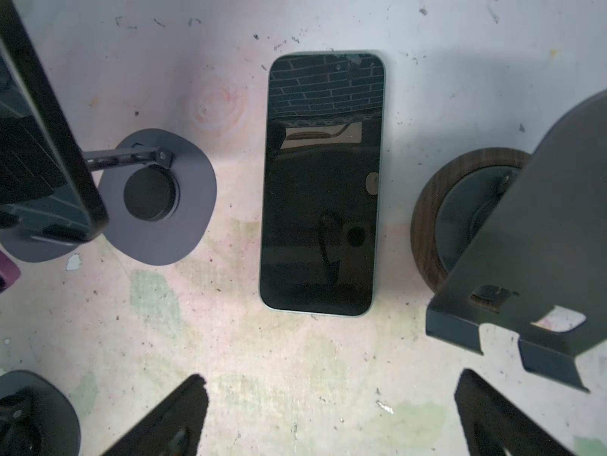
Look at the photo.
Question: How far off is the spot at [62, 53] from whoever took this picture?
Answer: 0.204 m

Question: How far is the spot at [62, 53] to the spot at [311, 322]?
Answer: 0.248 m

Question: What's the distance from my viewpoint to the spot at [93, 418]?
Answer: 0.187 m

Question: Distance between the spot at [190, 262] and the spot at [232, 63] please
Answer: 0.127 m

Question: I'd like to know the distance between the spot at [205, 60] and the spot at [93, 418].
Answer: 0.241 m

